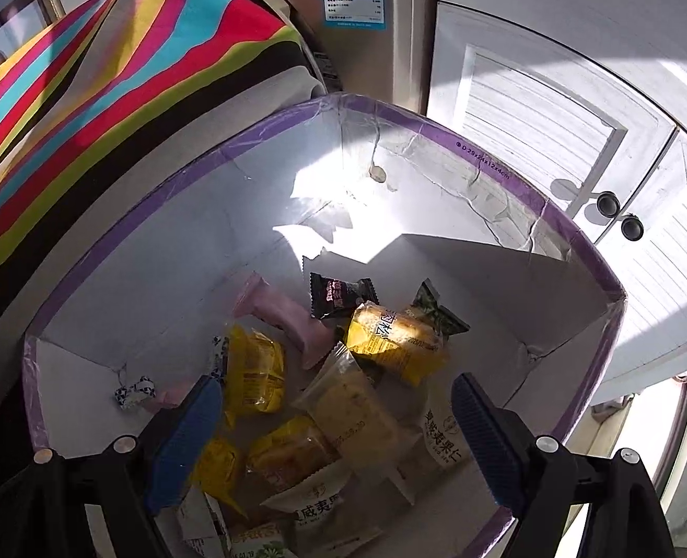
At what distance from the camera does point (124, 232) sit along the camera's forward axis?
0.176 m

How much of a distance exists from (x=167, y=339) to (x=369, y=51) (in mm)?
341

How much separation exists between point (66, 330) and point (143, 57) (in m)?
0.310

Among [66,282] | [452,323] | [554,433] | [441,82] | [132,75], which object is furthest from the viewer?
[441,82]

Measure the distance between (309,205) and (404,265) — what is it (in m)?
0.102

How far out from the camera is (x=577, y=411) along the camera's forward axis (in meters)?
0.103

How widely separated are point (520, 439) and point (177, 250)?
241 millimetres

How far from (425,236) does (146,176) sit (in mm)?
215

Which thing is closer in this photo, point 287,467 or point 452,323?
point 287,467

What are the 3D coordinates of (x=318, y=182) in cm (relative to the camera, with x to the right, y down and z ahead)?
(-2.2, -8.5, 27.5)

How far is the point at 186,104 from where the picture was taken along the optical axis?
0.178 meters

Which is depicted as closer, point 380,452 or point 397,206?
point 380,452

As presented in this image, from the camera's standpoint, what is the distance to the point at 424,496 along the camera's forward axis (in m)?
0.172

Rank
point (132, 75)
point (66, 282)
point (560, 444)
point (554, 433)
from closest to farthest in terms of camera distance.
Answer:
point (560, 444) < point (554, 433) < point (66, 282) < point (132, 75)

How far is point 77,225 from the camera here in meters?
0.136

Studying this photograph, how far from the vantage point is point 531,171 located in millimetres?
317

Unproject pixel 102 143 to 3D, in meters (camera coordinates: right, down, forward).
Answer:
(-0.176, -0.102, 0.173)

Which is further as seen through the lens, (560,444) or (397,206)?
(397,206)

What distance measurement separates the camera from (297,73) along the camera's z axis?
18.7cm

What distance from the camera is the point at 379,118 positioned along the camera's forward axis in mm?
215

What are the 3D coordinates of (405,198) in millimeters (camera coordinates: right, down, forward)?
(51, -68, 260)

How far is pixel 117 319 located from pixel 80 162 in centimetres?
12.8

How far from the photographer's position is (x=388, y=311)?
0.197m
